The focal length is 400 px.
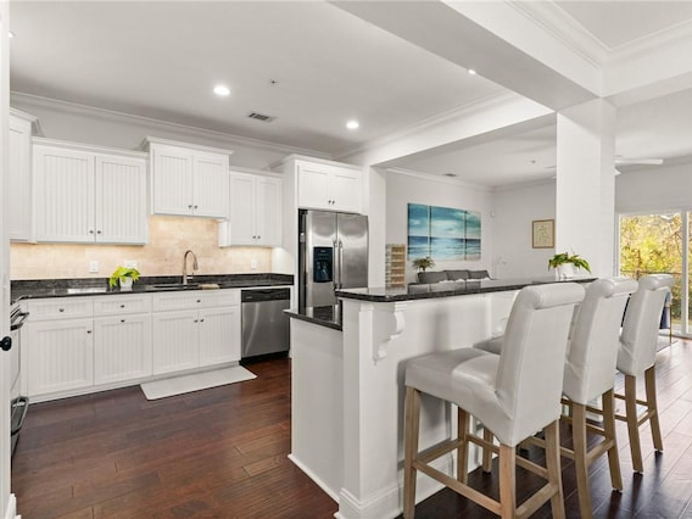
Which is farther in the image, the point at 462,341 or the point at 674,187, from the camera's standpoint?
the point at 674,187

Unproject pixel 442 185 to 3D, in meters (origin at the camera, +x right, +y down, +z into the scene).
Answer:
(1.92, -1.46, 7.83)

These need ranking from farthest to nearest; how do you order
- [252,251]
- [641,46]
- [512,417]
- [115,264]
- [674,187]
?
[674,187] > [252,251] > [115,264] > [641,46] > [512,417]

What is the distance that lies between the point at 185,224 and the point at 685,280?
747cm

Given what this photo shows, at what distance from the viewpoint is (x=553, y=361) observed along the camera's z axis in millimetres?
1662

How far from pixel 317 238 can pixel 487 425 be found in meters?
3.60

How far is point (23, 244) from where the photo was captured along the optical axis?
3.86 m

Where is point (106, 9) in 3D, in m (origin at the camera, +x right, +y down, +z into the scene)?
(-1.51, -1.58, 2.51)

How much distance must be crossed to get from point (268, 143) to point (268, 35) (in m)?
2.61

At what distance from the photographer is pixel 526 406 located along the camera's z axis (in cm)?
155

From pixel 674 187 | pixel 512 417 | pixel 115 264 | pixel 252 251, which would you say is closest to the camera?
pixel 512 417

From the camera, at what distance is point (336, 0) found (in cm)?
186

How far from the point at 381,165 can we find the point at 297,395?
3717 mm

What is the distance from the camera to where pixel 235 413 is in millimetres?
3161

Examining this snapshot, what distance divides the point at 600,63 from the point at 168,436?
4150 millimetres

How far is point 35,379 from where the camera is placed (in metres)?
3.35

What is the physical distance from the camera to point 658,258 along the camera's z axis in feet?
21.4

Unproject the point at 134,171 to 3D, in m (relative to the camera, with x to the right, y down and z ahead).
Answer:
(-2.18, -0.91, 4.10)

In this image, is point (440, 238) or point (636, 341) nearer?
point (636, 341)

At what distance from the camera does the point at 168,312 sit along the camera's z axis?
400cm

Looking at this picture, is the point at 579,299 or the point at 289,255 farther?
the point at 289,255

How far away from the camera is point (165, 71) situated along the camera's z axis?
3318mm

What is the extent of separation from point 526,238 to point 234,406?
23.1 feet
